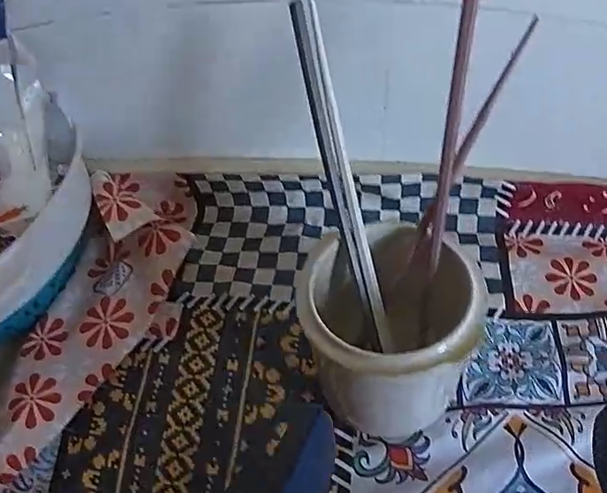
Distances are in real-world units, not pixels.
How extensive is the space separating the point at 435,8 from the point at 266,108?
13.7cm

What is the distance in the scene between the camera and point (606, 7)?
0.275 meters

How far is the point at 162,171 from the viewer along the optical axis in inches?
16.60

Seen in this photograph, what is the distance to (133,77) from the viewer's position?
1.235 feet

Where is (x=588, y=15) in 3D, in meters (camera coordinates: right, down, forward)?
(0.167, -0.149, 0.282)

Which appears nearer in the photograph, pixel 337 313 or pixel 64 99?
pixel 337 313

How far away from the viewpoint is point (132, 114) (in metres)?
0.401

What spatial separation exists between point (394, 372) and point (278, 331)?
0.136 metres

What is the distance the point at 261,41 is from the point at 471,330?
0.754 feet

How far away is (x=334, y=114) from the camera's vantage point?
10.59 inches

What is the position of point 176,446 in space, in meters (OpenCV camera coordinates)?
(-0.083, 0.117, 0.309)

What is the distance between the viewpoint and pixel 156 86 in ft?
1.248

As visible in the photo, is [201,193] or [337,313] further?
[201,193]

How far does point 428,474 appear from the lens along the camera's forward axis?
28.1 centimetres

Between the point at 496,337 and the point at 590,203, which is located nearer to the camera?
the point at 496,337

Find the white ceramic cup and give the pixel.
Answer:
[396, 345]

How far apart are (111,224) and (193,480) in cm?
17.4

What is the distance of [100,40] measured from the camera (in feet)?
1.168
